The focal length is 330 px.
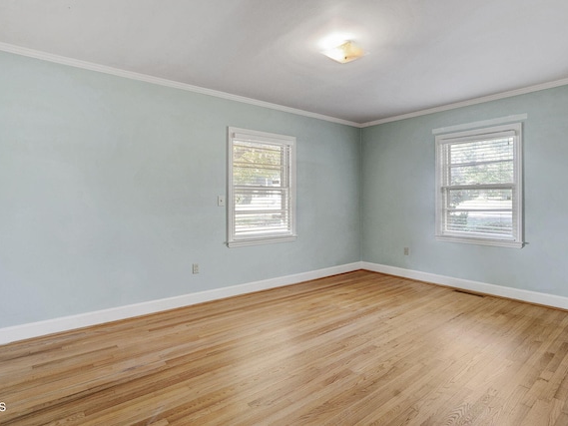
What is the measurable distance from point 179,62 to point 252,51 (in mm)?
767

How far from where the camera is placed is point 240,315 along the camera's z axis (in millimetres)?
3522

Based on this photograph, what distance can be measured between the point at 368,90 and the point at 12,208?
12.7 feet

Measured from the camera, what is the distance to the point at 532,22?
2408 millimetres

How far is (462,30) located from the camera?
2524 millimetres

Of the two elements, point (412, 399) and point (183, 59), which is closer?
point (412, 399)

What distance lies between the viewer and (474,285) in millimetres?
4358

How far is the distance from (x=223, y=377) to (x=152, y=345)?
88cm

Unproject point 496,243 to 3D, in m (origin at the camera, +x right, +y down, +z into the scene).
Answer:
(2.74, 0.40, 4.14)

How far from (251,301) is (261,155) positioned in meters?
1.97

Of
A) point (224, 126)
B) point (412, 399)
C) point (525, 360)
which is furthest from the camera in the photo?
point (224, 126)

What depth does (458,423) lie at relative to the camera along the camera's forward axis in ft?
5.81

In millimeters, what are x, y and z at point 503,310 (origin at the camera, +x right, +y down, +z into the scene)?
(2457, 1093, 3594)

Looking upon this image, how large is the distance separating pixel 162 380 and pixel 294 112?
3835mm

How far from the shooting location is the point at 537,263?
383 cm

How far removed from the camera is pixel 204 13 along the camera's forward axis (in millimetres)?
2370

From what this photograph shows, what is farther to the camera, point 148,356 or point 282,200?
point 282,200

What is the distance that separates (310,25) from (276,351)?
2.59 m

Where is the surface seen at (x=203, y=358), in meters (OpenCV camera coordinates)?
(-0.63, 1.13, 2.57)

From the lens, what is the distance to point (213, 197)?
13.4ft

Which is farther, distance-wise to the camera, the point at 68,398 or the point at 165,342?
the point at 165,342

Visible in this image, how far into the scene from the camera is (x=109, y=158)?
11.1ft

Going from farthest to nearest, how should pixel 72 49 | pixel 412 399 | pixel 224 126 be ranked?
pixel 224 126 → pixel 72 49 → pixel 412 399
